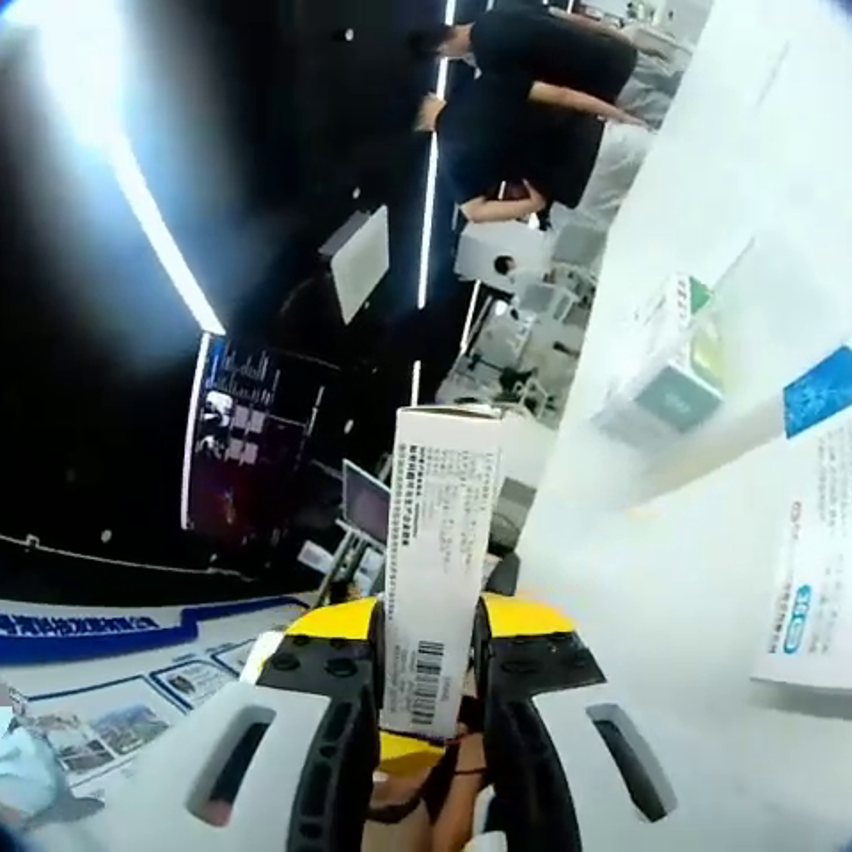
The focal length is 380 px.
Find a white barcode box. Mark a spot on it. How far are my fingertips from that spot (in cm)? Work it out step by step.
Where the fingertips would meet: at (455, 584), depth: about 12.8 cm
White barcode box: at (446, 448), depth: about 10.1 cm
Forward = object depth - fingertip depth = 10.1 - 12.8 = -2.7 cm
Right of the fingertips: about -0.5 cm
Down from the fingertips: about -5.1 cm
Straight-line distance = sqrt(forward^2 + right^2 + down^2) = sqrt((-2.7)^2 + (-0.5)^2 + (-5.1)^2) = 5.8 cm
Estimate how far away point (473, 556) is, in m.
0.10
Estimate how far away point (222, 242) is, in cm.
198.0
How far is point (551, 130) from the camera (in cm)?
96.8
